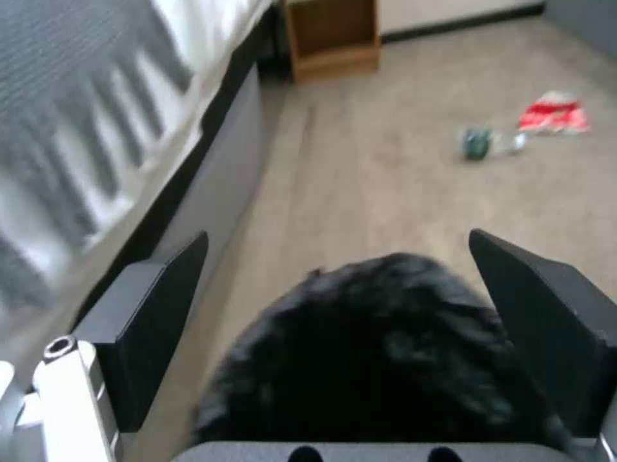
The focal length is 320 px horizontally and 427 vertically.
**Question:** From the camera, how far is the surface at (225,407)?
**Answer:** 25.3 cm

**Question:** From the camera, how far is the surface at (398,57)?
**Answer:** 152.9 cm

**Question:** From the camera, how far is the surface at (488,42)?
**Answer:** 144.4 cm

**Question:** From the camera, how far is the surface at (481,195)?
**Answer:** 76.3 cm

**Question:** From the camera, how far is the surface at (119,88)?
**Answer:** 37.4 cm

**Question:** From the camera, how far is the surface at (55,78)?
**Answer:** 30.2 cm

